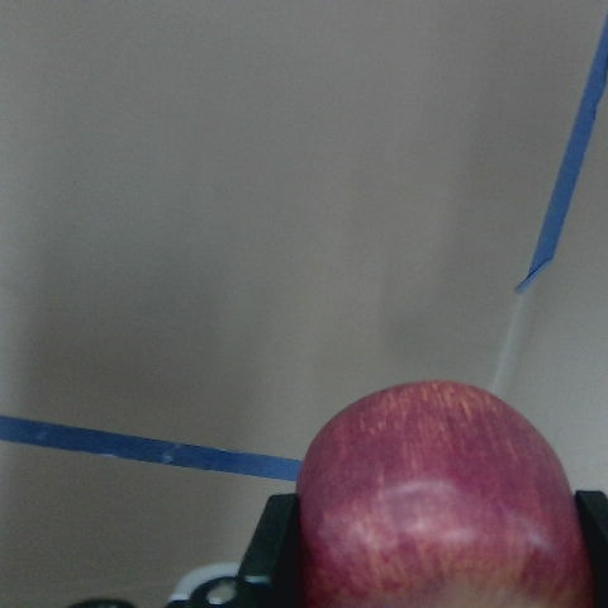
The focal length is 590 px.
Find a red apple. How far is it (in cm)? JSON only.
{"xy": [437, 499], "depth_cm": 12.2}
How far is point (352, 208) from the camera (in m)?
0.249
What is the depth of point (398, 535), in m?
0.118
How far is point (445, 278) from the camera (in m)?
0.263
